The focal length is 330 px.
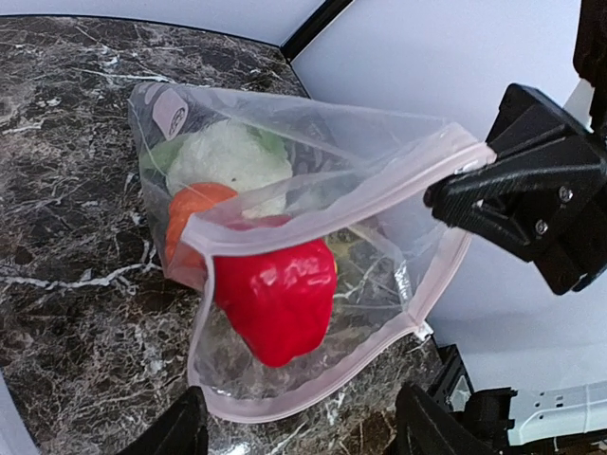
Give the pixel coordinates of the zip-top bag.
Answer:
[379, 142]

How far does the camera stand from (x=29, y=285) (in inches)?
7.74

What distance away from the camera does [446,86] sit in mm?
495

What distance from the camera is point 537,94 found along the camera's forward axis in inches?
5.12

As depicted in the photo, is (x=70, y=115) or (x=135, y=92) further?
(x=135, y=92)

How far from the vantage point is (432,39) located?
0.487 m

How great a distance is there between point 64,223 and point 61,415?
161mm

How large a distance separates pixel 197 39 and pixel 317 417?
22.25 inches

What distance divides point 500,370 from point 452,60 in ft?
1.940

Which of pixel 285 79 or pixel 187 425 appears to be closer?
pixel 187 425

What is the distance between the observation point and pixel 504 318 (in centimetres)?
50.0

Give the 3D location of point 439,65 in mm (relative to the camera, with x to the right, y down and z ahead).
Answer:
(258, -291, 493)

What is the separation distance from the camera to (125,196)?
0.935 feet

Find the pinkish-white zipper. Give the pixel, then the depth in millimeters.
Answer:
(285, 415), 150 millimeters

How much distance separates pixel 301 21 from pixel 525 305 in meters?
0.716

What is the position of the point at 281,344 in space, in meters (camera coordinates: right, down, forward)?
(-0.008, 0.065, 0.174)

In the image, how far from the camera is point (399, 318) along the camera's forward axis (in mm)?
184

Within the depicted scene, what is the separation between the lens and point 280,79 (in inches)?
21.84
